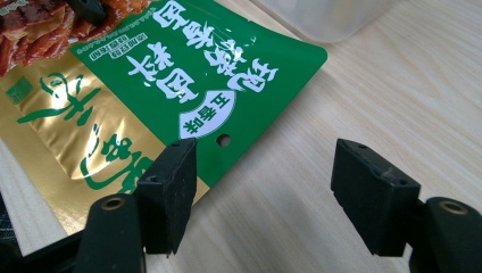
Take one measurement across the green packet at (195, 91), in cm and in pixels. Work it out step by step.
Real span ≈ 17.9 cm
Opposite edges: (27, 171), (301, 41)
Span in the image = √((301 - 27)² + (171 - 41)²) = 303 px
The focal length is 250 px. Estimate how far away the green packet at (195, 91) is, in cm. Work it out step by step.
Distance = focal length · real span / span in the image = 250 · 17.9 / 303 = 14.8 cm
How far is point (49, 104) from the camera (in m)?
0.143
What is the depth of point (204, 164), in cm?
12.9
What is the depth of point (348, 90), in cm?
15.9
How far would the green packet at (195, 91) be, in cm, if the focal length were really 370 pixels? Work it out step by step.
Distance = focal length · real span / span in the image = 370 · 17.9 / 303 = 21.9 cm
